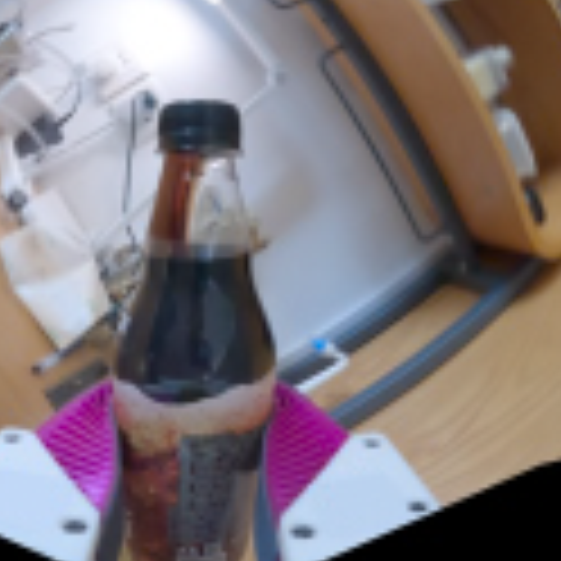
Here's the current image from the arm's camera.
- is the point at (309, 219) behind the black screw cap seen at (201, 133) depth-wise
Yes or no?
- Yes.
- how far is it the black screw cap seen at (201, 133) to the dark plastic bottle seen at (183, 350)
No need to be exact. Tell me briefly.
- approx 58 millimeters
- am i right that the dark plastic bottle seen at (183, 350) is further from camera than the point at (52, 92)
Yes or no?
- No.
